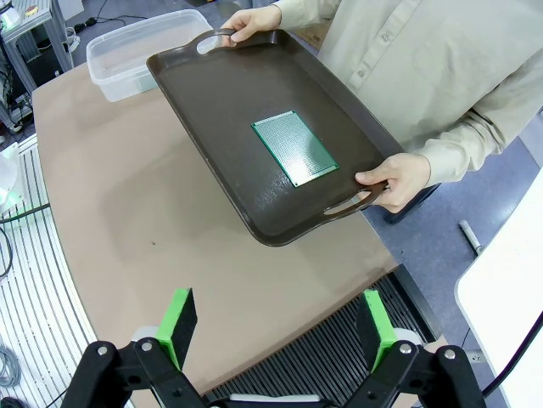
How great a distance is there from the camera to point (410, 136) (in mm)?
539

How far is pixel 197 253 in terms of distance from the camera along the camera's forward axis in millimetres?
568

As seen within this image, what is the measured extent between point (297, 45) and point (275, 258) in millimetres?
424

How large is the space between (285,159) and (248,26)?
0.944 feet

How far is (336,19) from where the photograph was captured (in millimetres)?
533

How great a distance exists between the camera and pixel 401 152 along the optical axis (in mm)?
448

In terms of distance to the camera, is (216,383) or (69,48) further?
(69,48)

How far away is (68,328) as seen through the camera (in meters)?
0.576

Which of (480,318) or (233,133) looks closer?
(233,133)

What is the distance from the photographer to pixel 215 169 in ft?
1.314

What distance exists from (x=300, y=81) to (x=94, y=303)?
0.573 m

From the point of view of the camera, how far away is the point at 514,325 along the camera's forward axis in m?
0.590

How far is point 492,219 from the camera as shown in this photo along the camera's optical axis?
179.0cm

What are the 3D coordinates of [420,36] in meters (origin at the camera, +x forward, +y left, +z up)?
(0.395, -0.240, 0.280)

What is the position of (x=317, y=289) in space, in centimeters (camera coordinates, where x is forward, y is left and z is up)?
(57.4, -8.9, -15.2)

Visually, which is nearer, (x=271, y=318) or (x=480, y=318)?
(x=271, y=318)

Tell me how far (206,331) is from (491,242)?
75.0cm
